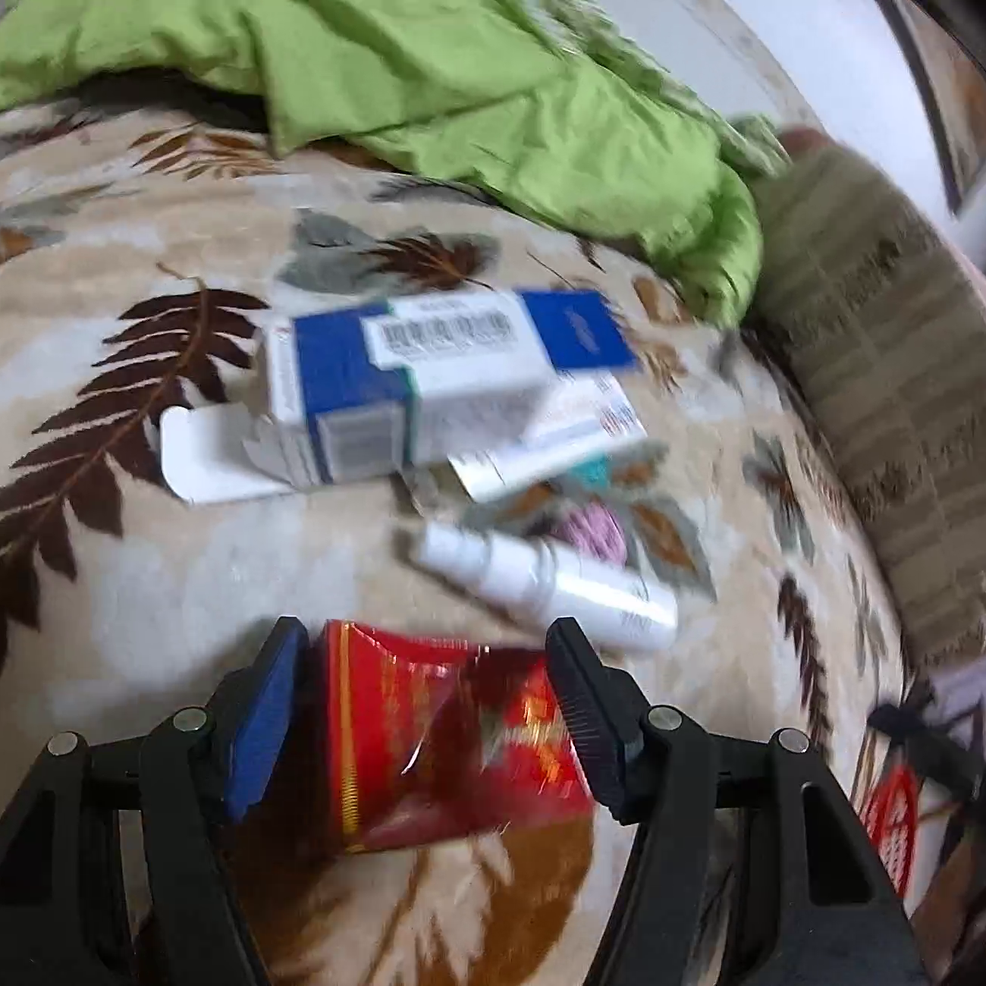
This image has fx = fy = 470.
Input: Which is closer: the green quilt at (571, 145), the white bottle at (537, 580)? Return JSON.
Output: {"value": "white bottle"}
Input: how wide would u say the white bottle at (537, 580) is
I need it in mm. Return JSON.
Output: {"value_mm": 28}
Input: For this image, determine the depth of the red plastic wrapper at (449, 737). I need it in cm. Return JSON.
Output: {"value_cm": 10.0}
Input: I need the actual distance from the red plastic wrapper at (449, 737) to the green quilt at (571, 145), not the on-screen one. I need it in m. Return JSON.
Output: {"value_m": 0.551}
